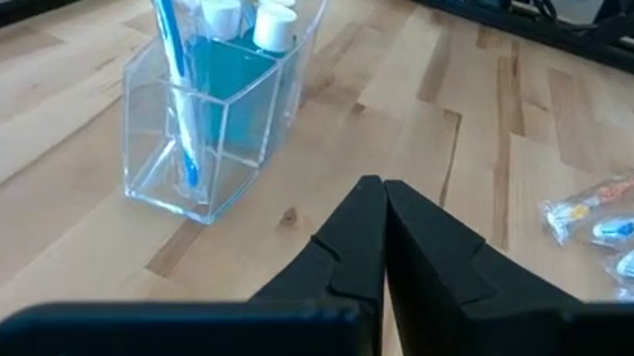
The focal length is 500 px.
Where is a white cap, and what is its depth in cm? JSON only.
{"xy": [277, 17], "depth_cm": 28.1}
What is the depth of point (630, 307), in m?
0.035
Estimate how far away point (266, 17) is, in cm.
28.1
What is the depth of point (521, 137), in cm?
43.2
